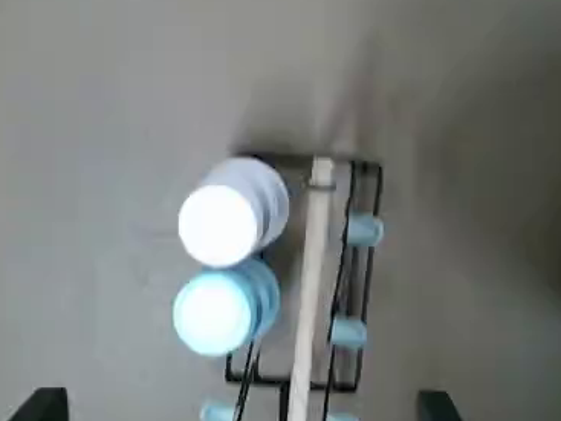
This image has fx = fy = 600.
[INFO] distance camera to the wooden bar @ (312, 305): 15.9 in.
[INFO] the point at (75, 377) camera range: 23.5 in.
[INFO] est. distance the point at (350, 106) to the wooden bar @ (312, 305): 8.8 in.
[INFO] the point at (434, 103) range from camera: 21.8 in.
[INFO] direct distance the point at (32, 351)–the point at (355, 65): 16.6 in.
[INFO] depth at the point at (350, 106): 21.8 in.
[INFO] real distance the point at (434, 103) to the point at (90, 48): 12.7 in.
